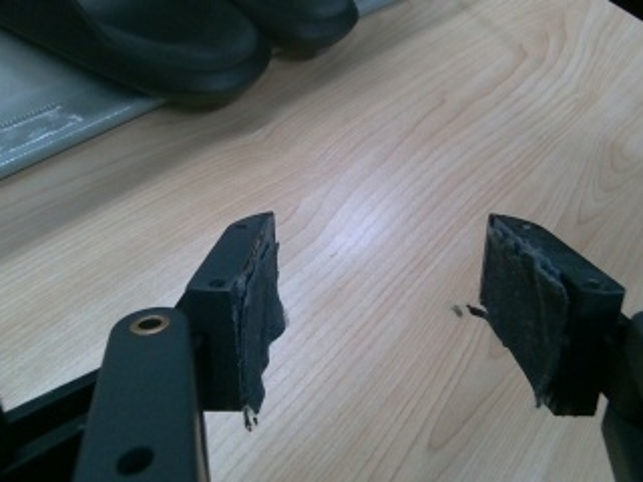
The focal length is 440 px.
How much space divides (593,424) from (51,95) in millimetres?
336

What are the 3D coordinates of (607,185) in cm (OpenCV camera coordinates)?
(21.0, -4.0, 31.0)

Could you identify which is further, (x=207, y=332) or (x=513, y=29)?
(x=513, y=29)

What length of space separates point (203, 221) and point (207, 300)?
16.1 centimetres

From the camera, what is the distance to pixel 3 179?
0.22 metres

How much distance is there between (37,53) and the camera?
0.26 metres

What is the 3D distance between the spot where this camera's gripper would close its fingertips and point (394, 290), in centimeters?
12.2

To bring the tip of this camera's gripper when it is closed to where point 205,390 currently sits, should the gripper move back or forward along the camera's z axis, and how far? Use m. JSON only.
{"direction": "back", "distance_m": 0.034}

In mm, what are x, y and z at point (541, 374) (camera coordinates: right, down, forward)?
(42, 25, 80)

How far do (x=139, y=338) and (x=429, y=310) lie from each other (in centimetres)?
18.0

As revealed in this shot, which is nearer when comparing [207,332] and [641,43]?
[207,332]

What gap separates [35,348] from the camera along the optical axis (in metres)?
0.18

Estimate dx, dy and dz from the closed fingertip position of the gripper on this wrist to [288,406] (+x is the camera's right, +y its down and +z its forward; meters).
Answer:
(-0.028, 0.069, 0.076)

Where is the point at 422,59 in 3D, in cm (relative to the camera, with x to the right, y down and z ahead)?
(8.2, -14.6, 34.7)

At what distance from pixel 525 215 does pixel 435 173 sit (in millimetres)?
64

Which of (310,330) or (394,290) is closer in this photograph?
(310,330)

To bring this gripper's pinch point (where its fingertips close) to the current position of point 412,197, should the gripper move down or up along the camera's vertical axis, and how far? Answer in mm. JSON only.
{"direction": "up", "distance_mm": 28}

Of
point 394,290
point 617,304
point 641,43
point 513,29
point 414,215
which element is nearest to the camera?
point 617,304

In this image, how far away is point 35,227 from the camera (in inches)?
8.19

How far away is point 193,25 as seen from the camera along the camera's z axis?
0.832 ft

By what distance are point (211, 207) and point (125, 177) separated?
1.88 inches

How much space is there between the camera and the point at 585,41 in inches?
16.65

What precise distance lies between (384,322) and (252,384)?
0.466 ft

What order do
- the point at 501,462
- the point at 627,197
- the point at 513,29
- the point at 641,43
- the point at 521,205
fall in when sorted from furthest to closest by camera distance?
the point at 641,43 > the point at 513,29 > the point at 627,197 > the point at 521,205 > the point at 501,462

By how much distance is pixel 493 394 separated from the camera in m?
0.21

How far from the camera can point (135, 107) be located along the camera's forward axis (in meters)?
0.25

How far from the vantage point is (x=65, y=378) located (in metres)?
0.18
